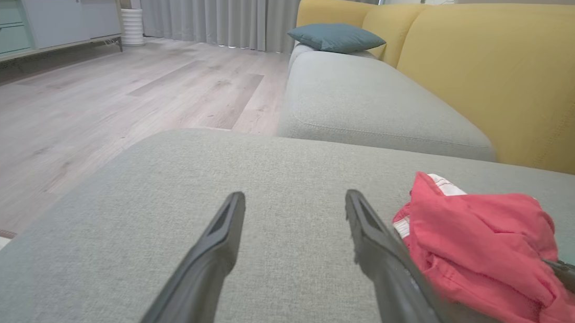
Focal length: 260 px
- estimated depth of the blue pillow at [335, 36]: 1586 mm
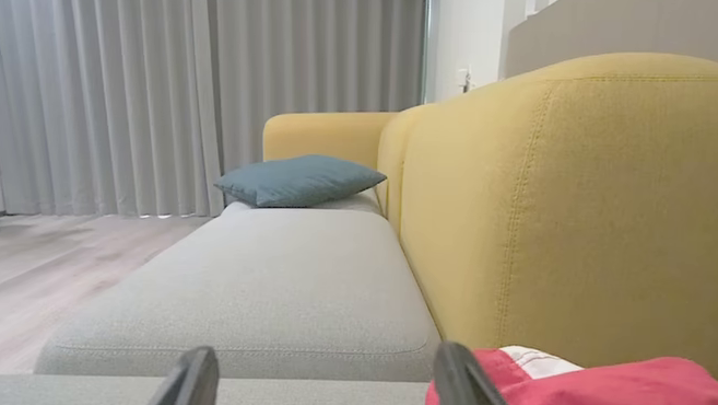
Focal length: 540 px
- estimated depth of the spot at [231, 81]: 3809 mm
